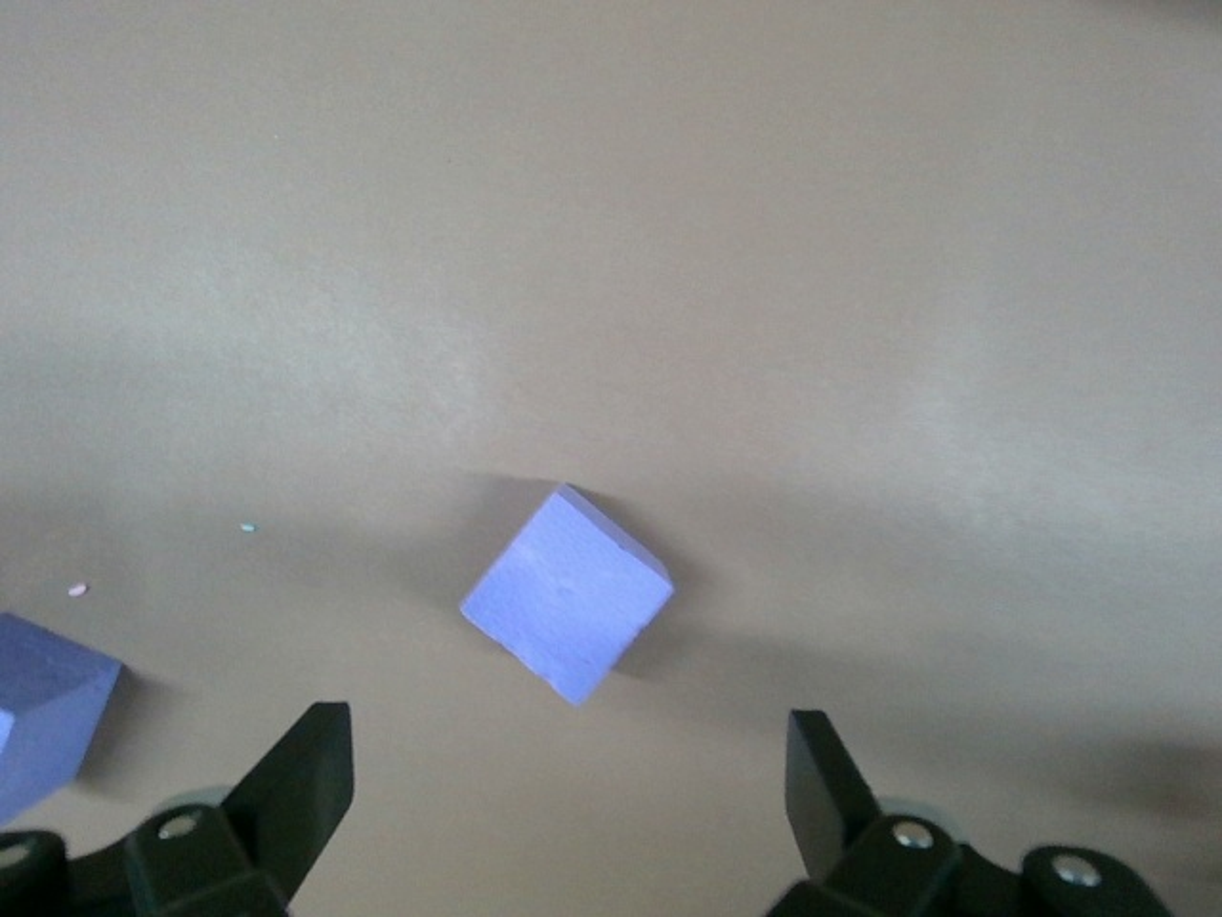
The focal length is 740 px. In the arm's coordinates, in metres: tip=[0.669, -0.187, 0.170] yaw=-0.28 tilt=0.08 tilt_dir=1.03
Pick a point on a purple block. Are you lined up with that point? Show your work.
Purple block: at (569, 593)
Spot straight below the gripper: (584, 629)
Error right in the image ≈ -0.005 m
Error up in the image ≈ 0.014 m
Image right, in the arm's axes = (cos(yaw), sin(yaw)) = (cos(-0.28), sin(-0.28)) = (0.961, -0.276)
Image up, in the arm's axes = (-sin(yaw), cos(yaw)) = (0.276, 0.961)
Move = error right × image right + error up × image up = -0.005 × (0.961, -0.276) + 0.014 × (0.276, 0.961) = (-0.001, 0.015) m
Goal = tip + move = (0.669, -0.187) + (-0.001, 0.015) = (0.668, -0.172) m
Length of the move = √((-0.001)² + 0.015²) = 0.015 m
Lined up (within 0.02 m)? 0.015 < 0.02, so yes
